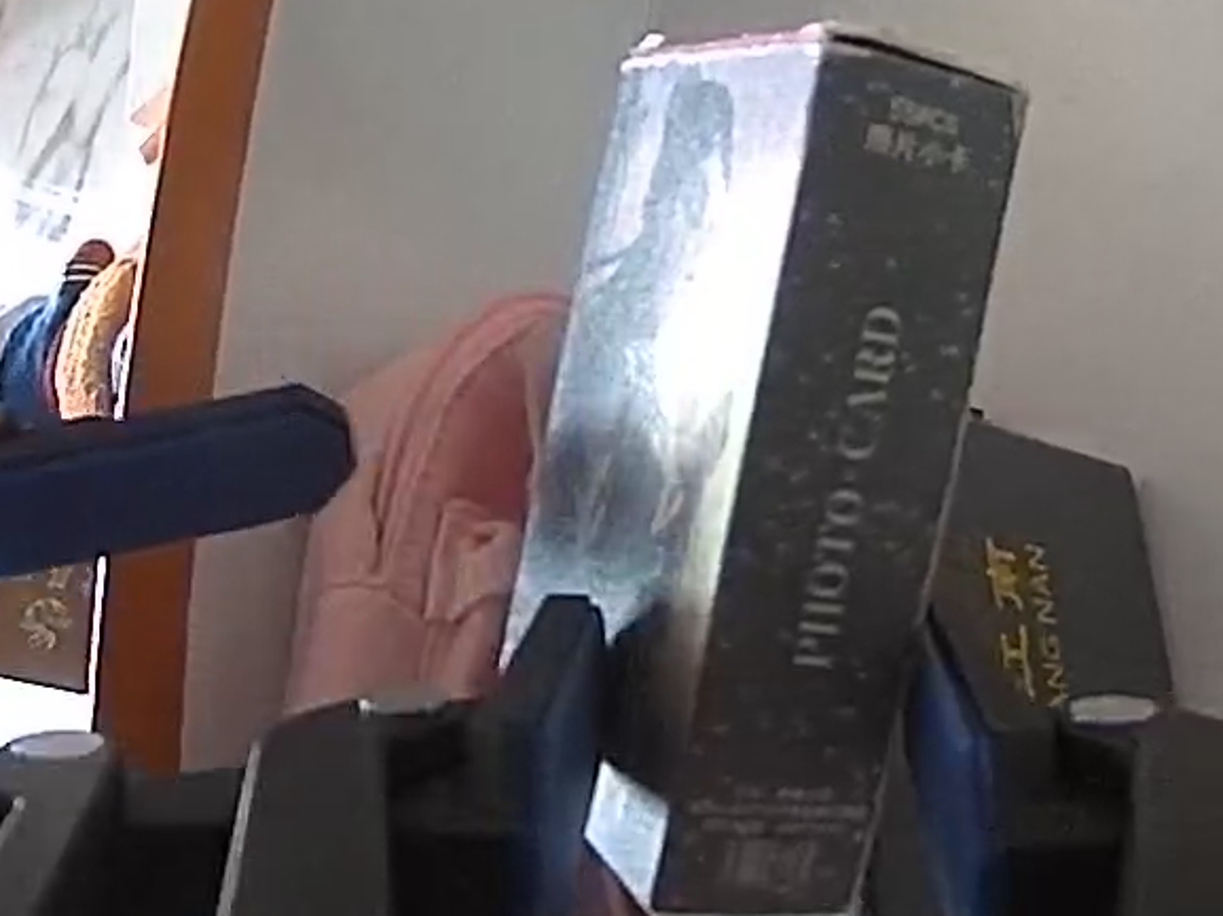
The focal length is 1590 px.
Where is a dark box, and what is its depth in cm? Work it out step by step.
Position in the image: (794, 218)
Endpoints: (652, 907), (838, 32)
Span in pixels = sqrt((838 - 652)^2 + (907 - 32)^2) = 895 px
True span ≈ 6.7 cm
Depth = focal length * true span / span in pixels = 1590 * 6.7 / 895 = 11.9 cm
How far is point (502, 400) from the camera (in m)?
0.245
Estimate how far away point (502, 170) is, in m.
0.313
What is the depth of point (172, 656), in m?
0.229
